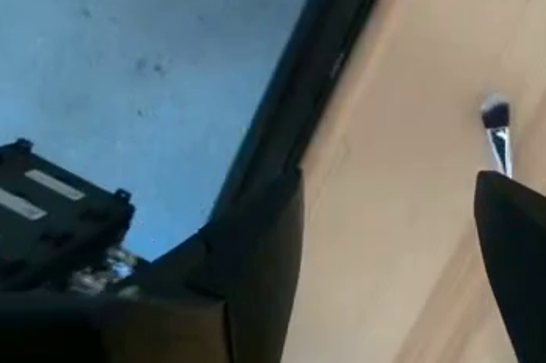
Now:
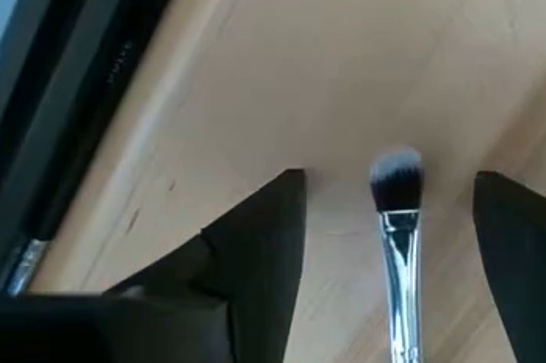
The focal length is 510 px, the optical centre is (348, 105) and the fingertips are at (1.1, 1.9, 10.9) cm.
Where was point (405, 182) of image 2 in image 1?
[500, 111]
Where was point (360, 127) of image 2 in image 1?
[473, 84]
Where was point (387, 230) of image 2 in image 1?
[492, 140]
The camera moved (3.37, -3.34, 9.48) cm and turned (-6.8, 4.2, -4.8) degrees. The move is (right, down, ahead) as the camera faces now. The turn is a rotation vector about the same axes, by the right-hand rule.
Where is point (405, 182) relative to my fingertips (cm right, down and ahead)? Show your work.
In image 1: (500, 111)
Lens distortion: small
Corrected for the turn = (500, 111) rotated by (6.8, -4.2, 4.8) degrees = (462, 62)
Disparity in y = 62 - 182 = -120 px
Pixels from centre = 62 - 105 = -43 px
Depth = (focal length * move down - pixels from centre * move ahead) / disparity = (510 * (-3.34) - (-43) * 9.48) / (-120) = (-1703.4 - (-407.64)) / (-120) = -1295.76 / (-120) = 10.8 cm
Right of the camera = (x - centre x) * depth / focal length = (405 - 348) * 10.8 / 510 = 1.2 cm
Down from the camera = (y - centre y) * depth / focal length = (182 - 105) * 10.8 / 510 = 1.6 cm
From the fingertips = (right, down, depth) - fingertips = (1.2, 1.6, 10.8) - (1.1, 1.9, 10.9) = (0.1, -0.3, -0.1) cm
Between the fingers? yes
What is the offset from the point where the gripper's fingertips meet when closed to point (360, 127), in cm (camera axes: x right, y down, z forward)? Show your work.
In image 1: (473, 84)
Lens distortion: small
Corrected for the turn = (473, 84) rotated by (6.8, -4.2, 4.8) degrees = (439, 33)
Disparity in y = 33 - 127 = -94 px
Pixels from centre = 33 - 105 = -72 px
Depth = (focal length * move down - pixels from centre * move ahead) / disparity = (510 * (-3.34) - (-72) * 9.48) / (-94) = (-1703.4 - (-682.56)) / (-94) = -1020.84 / (-94) = 10.9 cm
Right of the camera = (x - centre x) * depth / focal length = (360 - 348) * 10.9 / 510 = 0.3 cm
Down from the camera = (y - centre y) * depth / focal length = (127 - 105) * 10.9 / 510 = 0.5 cm
From the fingertips = (right, down, depth) - fingertips = (0.3, 0.5, 10.9) - (1.1, 1.9, 10.9) = (-0.8, -1.4, 0.0) cm
Between the fingers? maybe
